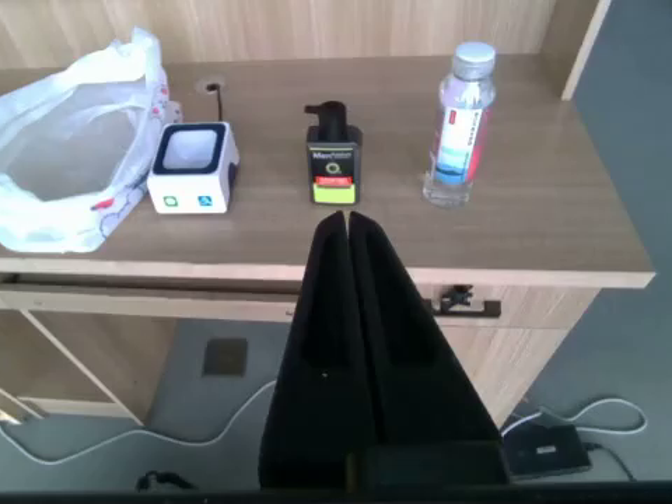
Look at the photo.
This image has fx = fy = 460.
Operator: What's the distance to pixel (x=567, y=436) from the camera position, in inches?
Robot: 43.7 in
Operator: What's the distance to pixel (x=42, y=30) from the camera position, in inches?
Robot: 27.1 in
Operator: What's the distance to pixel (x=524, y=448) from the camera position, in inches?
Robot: 43.0 in
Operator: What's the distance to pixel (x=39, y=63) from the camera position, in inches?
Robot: 28.8 in
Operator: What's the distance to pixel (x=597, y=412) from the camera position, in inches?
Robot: 46.0 in
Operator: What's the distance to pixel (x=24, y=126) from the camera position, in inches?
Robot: 23.6 in
